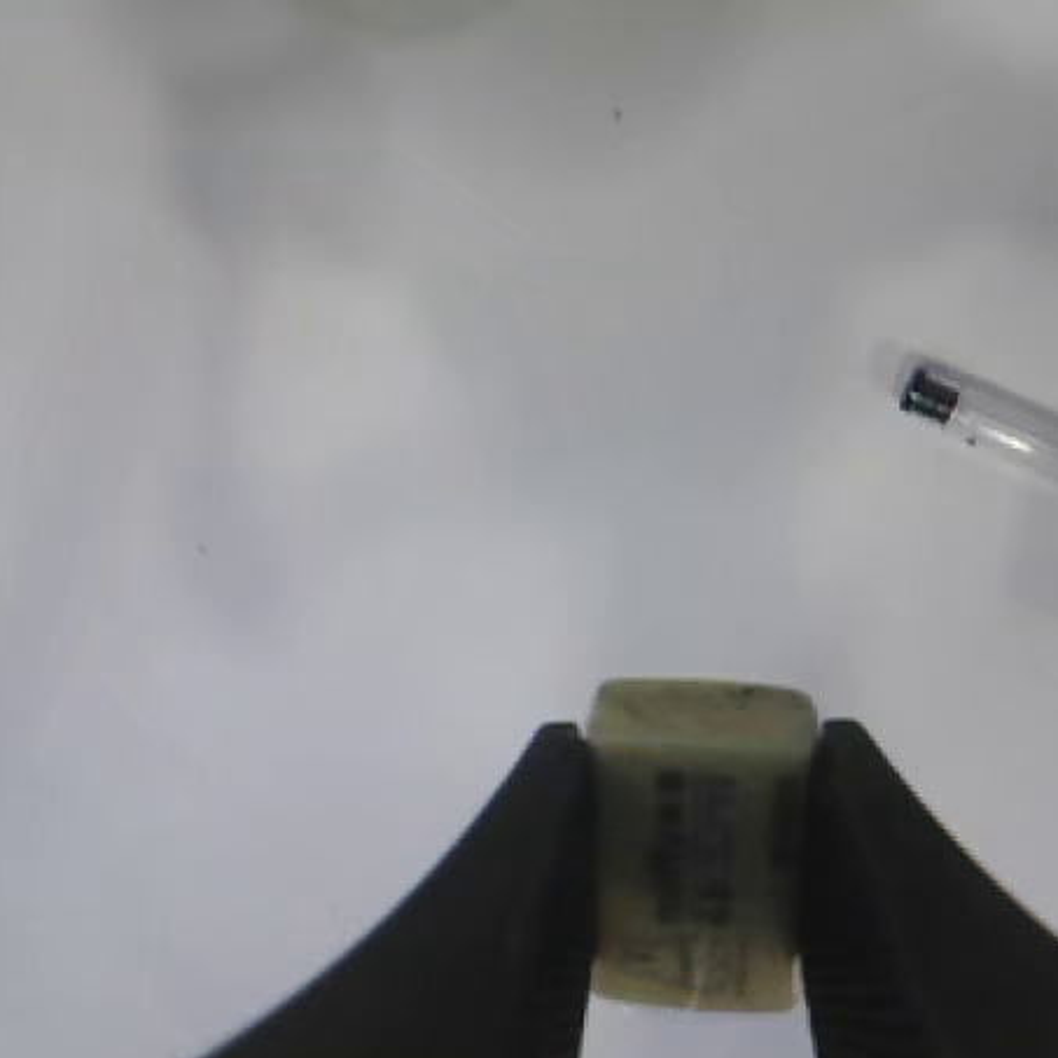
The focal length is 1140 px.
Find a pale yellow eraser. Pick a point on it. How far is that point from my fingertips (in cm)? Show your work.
Where the fingertips would meet: pixel (691, 754), depth: about 12.1 cm
Pale yellow eraser: pixel (701, 760), depth: about 10.4 cm
Ahead = object depth - fingertip depth = 10.4 - 12.1 = -1.7 cm
Right of the fingertips: about 0.1 cm
Down from the fingertips: about -0.3 cm
Straight-line distance = sqrt(ahead^2 + right^2 + down^2) = sqrt((-1.7)^2 + 0.1^2 + (-0.3)^2) = 1.7 cm
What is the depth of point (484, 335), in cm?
20.9
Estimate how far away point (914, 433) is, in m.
0.210
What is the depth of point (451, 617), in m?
0.218
